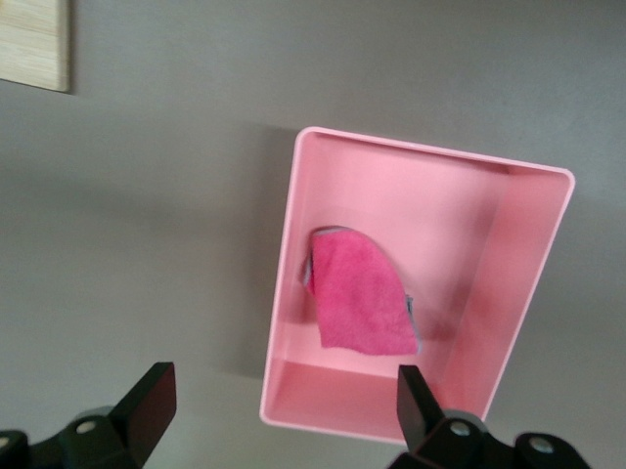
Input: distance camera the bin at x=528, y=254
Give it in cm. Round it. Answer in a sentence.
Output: Seen from the camera, the bin at x=528, y=254 lies at a depth of 37cm.
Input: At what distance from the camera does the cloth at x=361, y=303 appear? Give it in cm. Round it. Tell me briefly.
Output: The cloth at x=361, y=303 appears at a camera distance of 42cm.
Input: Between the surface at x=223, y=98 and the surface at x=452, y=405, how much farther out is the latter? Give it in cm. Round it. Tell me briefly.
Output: Depth-wise, the surface at x=452, y=405 exceeds the surface at x=223, y=98 by 6cm.
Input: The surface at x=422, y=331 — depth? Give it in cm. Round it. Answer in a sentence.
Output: The distance from the camera to the surface at x=422, y=331 is 49cm.
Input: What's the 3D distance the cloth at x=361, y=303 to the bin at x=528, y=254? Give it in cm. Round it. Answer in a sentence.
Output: distance from the cloth at x=361, y=303 to the bin at x=528, y=254 is roughly 17cm
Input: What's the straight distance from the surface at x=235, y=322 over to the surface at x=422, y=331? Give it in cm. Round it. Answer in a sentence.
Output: The direct distance between the surface at x=235, y=322 and the surface at x=422, y=331 works out to 24cm.
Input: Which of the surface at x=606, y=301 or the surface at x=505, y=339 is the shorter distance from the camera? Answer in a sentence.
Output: Between the surface at x=606, y=301 and the surface at x=505, y=339, the one more in the foreground is the surface at x=505, y=339.
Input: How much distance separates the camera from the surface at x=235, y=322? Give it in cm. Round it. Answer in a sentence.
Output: Relative to the camera, the surface at x=235, y=322 sits at a depth of 49cm.
